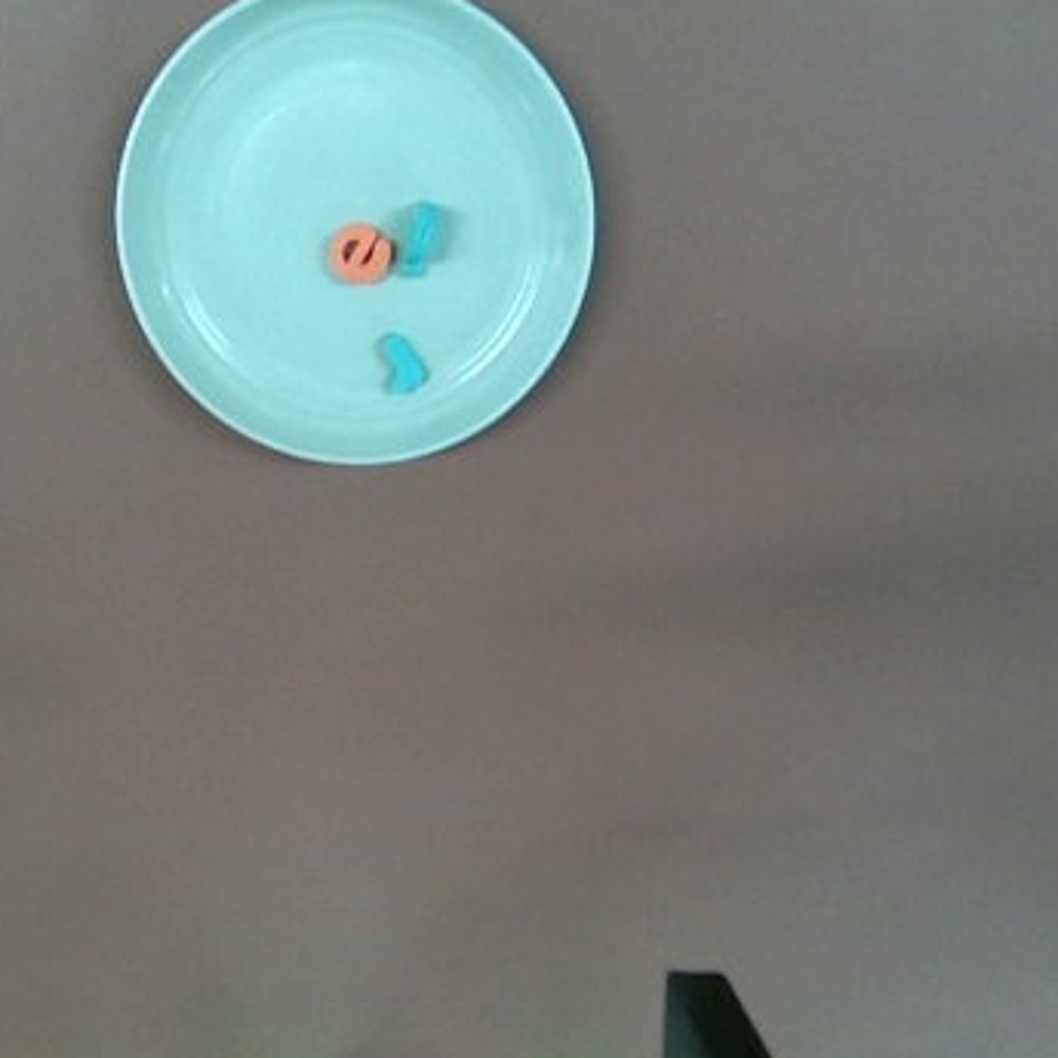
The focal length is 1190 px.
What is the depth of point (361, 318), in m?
0.53
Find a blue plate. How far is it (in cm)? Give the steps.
Location: (339, 99)
Edge pixels: (118, 218), (592, 218)
Apparent size = 592 − 118 = 474 px
True size ≈ 19.7 cm
Depth = focal length × true size / apparent size = 1190 × 19.7 / 474 = 49.5 cm
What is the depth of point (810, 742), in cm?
61.1
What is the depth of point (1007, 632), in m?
0.59
